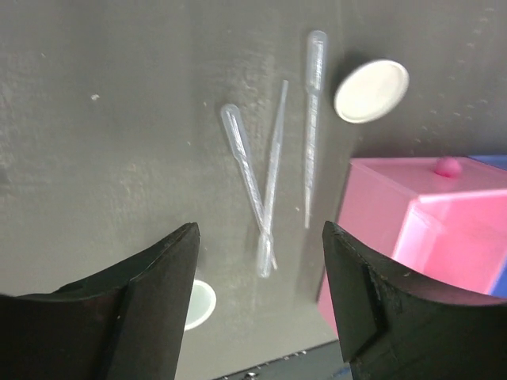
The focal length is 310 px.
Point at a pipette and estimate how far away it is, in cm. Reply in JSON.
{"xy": [318, 39], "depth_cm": 20.7}
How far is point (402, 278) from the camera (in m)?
0.080
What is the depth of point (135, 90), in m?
0.180
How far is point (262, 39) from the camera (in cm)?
19.5
